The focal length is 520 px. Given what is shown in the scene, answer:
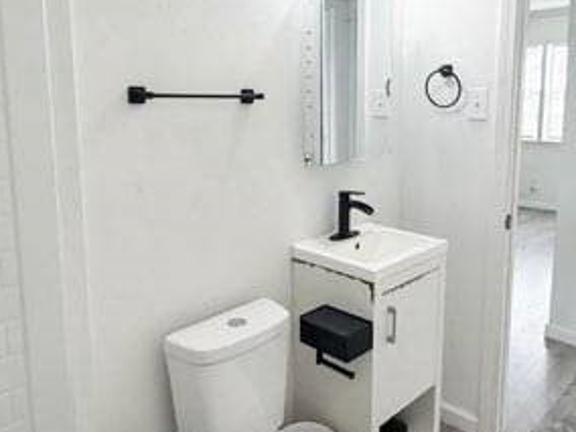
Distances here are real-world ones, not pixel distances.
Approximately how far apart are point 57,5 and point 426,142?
157cm

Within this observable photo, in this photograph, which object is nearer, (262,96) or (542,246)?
(262,96)

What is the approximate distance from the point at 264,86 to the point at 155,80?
413 mm

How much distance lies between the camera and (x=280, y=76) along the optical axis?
1.77 meters

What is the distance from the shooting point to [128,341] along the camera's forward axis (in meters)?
1.52

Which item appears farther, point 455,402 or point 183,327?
point 455,402

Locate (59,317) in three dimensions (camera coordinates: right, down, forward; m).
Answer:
(-0.58, 0.25, 1.35)

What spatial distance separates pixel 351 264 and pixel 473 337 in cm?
84

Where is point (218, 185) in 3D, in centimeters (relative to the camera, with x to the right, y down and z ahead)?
(-22, -10, 166)

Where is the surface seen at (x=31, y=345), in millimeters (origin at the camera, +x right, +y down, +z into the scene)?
(-628, 310, 1314)

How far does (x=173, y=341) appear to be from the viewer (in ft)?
5.01

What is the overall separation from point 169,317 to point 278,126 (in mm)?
720

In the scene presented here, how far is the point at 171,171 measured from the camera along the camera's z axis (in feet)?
5.00

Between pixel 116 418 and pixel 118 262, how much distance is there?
450 mm

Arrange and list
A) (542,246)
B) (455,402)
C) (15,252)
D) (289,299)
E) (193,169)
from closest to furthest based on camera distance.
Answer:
1. (15,252)
2. (193,169)
3. (289,299)
4. (455,402)
5. (542,246)

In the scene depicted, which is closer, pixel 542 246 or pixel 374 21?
pixel 374 21

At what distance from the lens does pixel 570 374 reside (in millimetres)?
2750

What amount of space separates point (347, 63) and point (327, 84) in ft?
0.47

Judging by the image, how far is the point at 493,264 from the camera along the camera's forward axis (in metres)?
2.13

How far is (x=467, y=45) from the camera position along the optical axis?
2023 millimetres

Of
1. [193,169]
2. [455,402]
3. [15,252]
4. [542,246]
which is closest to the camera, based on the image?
[15,252]

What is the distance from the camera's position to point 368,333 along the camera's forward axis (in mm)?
1694

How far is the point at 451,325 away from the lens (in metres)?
2.32
